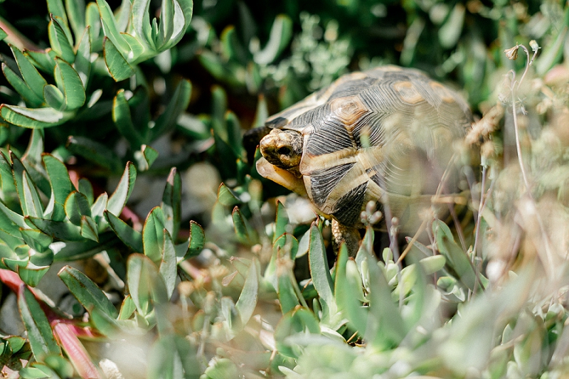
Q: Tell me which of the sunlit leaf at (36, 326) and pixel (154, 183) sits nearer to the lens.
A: The sunlit leaf at (36, 326).
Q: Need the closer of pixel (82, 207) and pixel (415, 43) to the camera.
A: Pixel (82, 207).
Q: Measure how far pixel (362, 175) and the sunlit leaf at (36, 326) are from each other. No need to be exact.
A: 28 centimetres.
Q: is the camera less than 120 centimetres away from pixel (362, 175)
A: Yes.
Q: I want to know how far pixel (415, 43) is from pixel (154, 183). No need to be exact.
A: 31 centimetres.
